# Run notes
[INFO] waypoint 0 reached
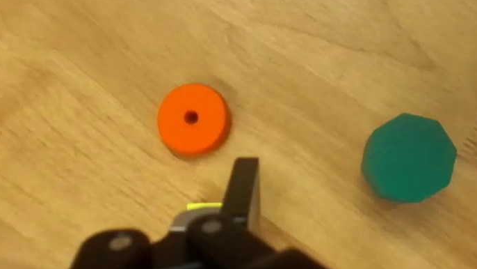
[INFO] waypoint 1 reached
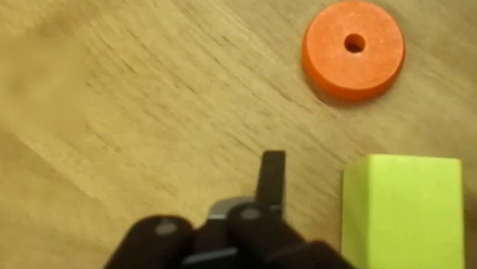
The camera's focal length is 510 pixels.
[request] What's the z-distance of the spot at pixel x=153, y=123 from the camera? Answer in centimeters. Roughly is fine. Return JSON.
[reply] {"value_cm": 19}
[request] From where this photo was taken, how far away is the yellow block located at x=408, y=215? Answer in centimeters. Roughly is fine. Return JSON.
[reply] {"value_cm": 15}
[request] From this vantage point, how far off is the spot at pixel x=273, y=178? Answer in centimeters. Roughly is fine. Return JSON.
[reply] {"value_cm": 14}
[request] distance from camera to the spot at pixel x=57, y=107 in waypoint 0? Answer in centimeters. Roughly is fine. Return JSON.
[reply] {"value_cm": 29}
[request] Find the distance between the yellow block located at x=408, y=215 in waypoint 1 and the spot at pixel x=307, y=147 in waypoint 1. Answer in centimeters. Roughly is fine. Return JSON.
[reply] {"value_cm": 5}
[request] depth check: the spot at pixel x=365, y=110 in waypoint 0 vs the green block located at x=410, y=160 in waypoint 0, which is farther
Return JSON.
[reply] {"value": "spot at pixel x=365, y=110 in waypoint 0"}
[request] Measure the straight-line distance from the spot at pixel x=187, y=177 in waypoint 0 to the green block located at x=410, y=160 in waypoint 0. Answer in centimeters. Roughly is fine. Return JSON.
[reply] {"value_cm": 12}
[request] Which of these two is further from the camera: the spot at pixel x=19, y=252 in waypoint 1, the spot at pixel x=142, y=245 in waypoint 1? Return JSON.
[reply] {"value": "spot at pixel x=19, y=252 in waypoint 1"}
